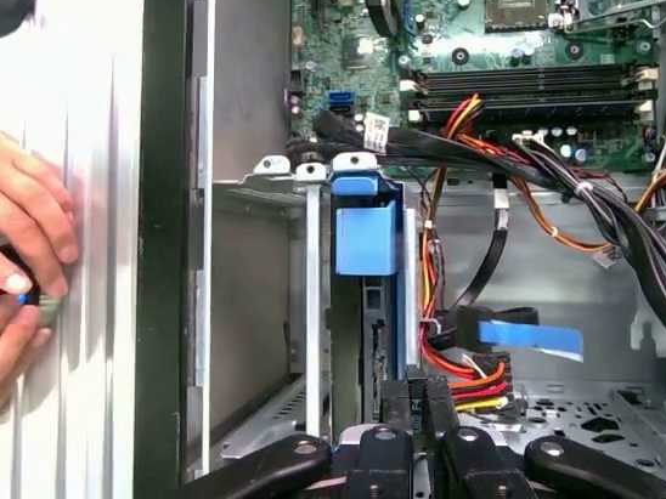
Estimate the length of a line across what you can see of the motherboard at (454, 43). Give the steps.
True span ≈ 24.3 cm
Edges: (292, 43), (655, 43)
Span in pixels = 655 - 292 = 363 px
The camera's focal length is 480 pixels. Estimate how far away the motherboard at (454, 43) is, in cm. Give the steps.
Depth = focal length × true span / span in pixels = 480 × 24.3 / 363 = 32.1 cm
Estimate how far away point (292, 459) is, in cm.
9.7
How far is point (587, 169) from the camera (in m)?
0.312
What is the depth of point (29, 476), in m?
0.376
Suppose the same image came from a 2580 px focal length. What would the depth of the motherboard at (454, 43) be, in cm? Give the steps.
Depth = focal length × true span / span in pixels = 2580 × 24.3 / 363 = 172.7 cm
